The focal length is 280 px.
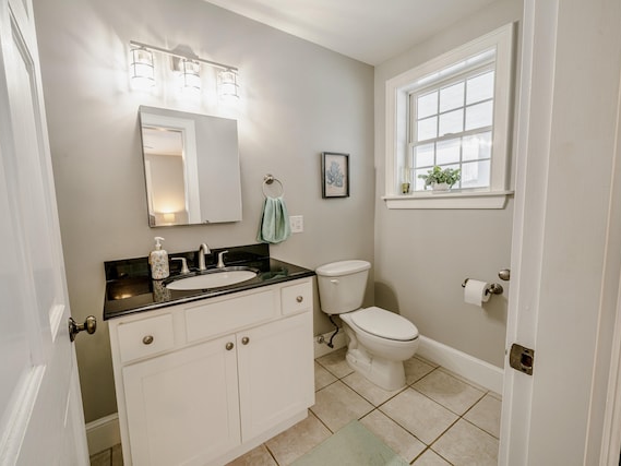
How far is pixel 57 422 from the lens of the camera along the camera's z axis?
51 cm

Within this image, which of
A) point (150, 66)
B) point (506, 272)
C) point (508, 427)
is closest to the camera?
point (508, 427)

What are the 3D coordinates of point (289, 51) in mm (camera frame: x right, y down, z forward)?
(-145, -1235, 1883)

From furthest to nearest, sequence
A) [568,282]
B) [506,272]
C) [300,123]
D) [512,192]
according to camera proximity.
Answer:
[300,123] → [512,192] → [506,272] → [568,282]

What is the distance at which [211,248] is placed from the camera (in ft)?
5.47

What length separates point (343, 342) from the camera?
2363mm

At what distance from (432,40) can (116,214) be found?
2.28m

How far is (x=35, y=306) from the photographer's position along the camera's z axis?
1.46 ft

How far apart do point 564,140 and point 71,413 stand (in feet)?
4.02

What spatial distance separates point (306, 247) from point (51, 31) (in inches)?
68.0

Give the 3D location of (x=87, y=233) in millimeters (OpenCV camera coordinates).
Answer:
(-1070, 0, 1302)

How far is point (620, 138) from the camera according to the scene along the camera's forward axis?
0.44 metres

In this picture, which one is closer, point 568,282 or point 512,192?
point 568,282

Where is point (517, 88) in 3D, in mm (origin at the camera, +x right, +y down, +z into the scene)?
(1180, -822, 1608)

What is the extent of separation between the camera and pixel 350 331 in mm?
2139

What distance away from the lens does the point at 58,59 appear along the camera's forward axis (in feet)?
3.94

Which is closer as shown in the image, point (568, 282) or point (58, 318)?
point (568, 282)

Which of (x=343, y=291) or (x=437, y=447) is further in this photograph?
(x=343, y=291)

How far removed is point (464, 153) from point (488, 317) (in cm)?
113

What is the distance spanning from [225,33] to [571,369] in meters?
2.05

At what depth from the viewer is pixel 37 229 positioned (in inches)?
21.3

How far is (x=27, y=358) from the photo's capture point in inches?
15.1

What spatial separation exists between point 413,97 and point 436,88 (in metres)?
0.19
